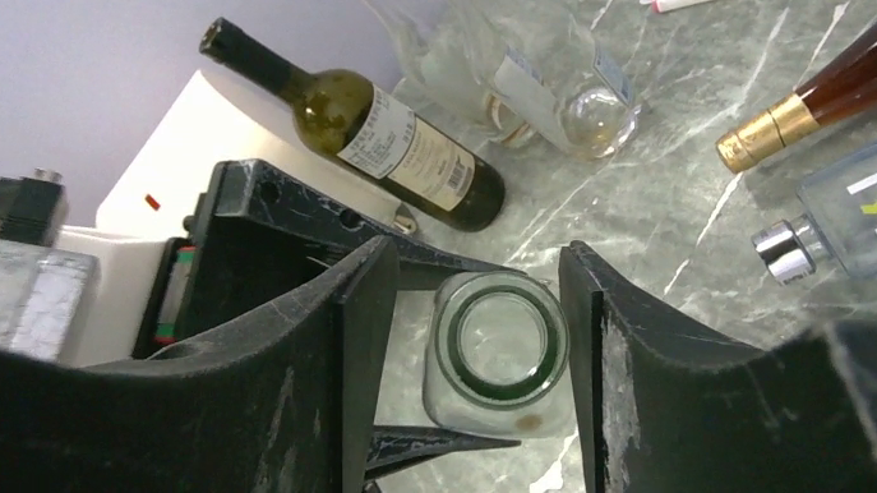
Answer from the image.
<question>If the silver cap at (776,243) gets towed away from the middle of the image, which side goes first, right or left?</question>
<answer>right</answer>
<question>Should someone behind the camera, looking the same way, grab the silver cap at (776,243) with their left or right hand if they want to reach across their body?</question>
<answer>left</answer>
